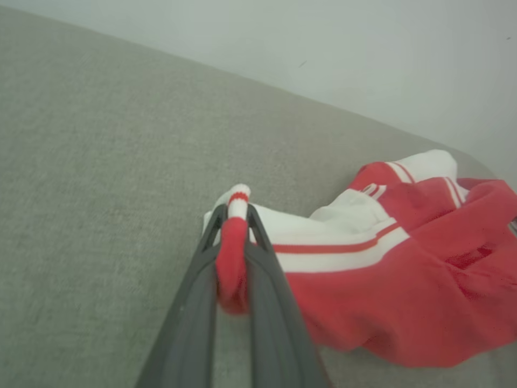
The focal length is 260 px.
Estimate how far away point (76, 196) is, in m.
0.17
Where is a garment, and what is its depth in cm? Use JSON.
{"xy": [419, 283], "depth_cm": 16.8}
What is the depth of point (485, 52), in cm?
51.6
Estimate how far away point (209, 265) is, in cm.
7.7
